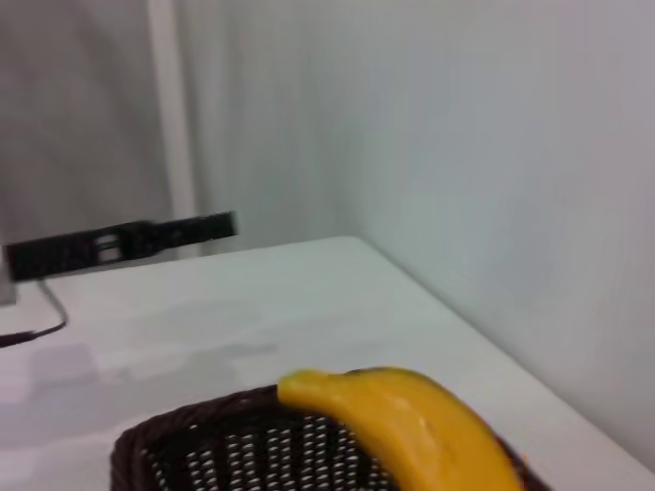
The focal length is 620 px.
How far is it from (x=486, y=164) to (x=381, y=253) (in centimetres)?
27.6

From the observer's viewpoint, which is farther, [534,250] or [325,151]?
[325,151]

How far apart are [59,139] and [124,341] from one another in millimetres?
772

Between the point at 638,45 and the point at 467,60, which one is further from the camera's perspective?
the point at 467,60

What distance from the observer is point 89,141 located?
4.254 feet

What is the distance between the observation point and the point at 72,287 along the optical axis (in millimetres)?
755

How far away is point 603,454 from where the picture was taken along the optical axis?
20.51 inches

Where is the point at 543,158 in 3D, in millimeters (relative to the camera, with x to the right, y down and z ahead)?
(187, -80, 557)

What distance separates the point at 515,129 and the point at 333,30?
40.8cm

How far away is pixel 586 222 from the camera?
0.52m

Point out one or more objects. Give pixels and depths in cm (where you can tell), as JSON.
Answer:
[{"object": "white post", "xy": [169, 113], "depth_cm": 131.5}, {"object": "banana", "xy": [410, 423]}]

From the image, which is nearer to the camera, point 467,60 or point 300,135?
point 467,60

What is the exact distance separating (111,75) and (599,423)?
1105mm

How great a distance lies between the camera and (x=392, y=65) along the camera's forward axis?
0.77m

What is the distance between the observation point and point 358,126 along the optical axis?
2.869 feet

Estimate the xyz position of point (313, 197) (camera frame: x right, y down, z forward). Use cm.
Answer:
(-3.6, -8.4, 105.8)

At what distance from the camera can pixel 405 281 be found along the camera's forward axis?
31.54 inches

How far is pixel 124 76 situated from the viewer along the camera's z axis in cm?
126.8
